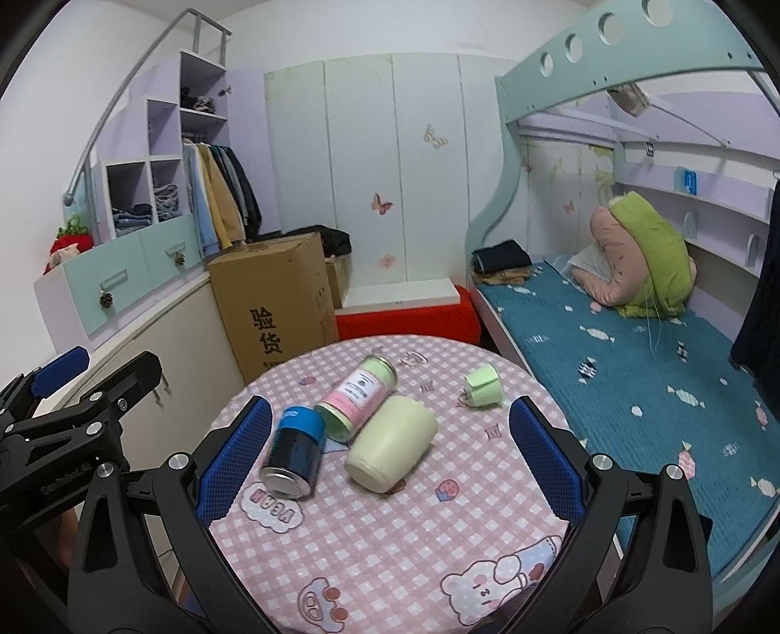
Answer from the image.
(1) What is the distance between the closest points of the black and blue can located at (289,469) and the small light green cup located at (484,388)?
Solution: 20 cm.
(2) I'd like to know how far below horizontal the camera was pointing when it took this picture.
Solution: 25 deg.
